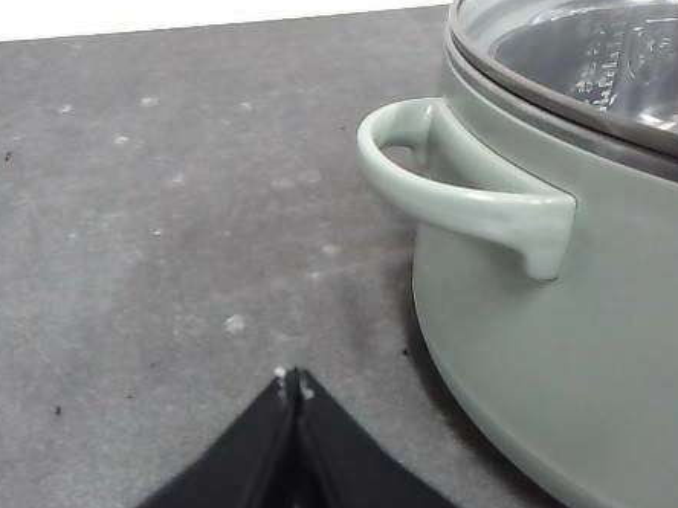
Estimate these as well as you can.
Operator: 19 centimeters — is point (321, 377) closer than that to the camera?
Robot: No.
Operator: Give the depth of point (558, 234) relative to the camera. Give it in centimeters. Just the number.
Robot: 17.1
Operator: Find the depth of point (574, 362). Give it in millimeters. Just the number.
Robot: 189
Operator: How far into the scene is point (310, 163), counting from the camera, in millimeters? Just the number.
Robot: 444
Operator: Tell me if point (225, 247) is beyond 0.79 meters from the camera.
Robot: No.
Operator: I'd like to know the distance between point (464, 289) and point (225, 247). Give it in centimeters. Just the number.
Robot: 17.6
